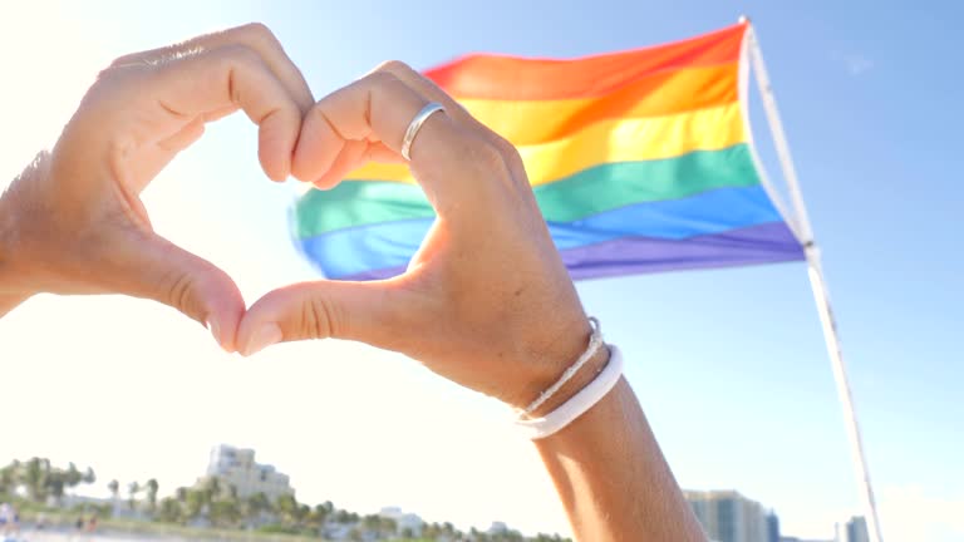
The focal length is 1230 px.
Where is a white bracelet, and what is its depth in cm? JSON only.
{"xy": [576, 400], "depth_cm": 73.9}
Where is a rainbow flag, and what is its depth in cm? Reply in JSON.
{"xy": [586, 167], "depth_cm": 290.5}
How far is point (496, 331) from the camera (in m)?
0.739
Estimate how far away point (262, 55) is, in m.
0.818
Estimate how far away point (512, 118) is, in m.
3.030
